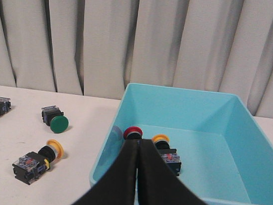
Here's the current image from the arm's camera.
**Quick one: the red button at (133, 132) nearer the lens than the spot at (258, 169)? Write 1 for yes and 0 for no.**
0

**Quick one: the spot at (20, 141) nearer the lens than the spot at (141, 18)? Write 1 for yes and 0 for no.**
1

**Quick one: the spot at (40, 2) nearer the lens than the spot at (21, 171)? Write 1 for yes and 0 for no.**
0

**Tell me the distance from the camera to the spot at (131, 80). A rough figure will do. Write numbers in words.**
sixty-seven centimetres

**What's the spatial distance between the spot at (21, 171) and the red button at (133, 132)? A rough figure will do. Write numbers in words.**
twenty centimetres

**What depth would a depth sensor at the camera report for the spot at (49, 58)? A rough figure will do. Write numbers in words.**
sixty-seven centimetres

